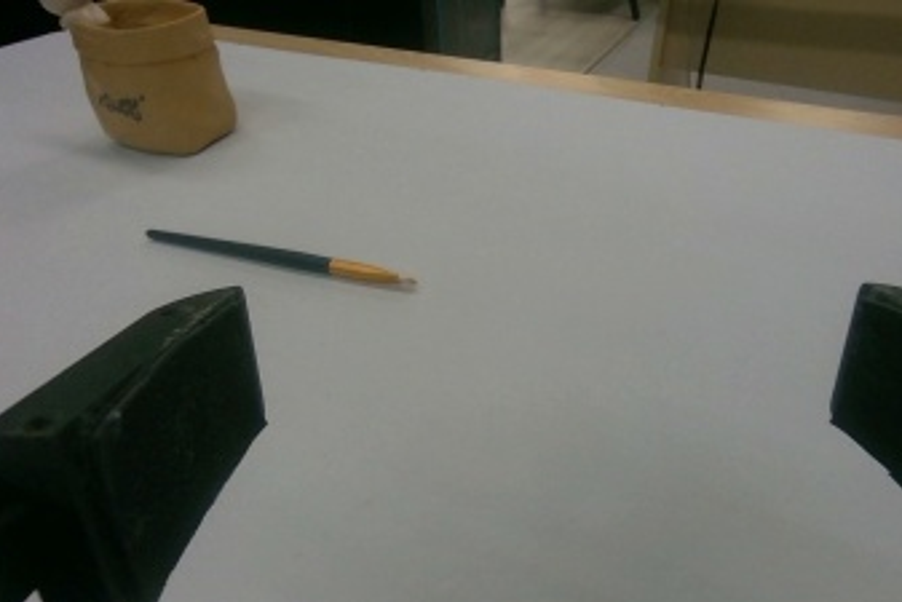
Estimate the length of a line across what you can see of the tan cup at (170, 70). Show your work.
True span ≈ 8.3 cm
Endpoints: (88, 97), (218, 56)
Span in the image = sqrt((218 - 88)^2 + (97 - 56)^2) = 136 px
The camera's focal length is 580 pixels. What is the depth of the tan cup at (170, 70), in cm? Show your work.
Depth = focal length * true span / span in the image = 580 * 8.3 / 136 = 35.4 cm
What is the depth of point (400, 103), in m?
0.440
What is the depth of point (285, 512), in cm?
18.5
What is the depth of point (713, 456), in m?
0.197
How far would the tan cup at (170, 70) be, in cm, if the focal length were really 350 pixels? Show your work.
Depth = focal length * true span / span in the image = 350 * 8.3 / 136 = 21.4 cm
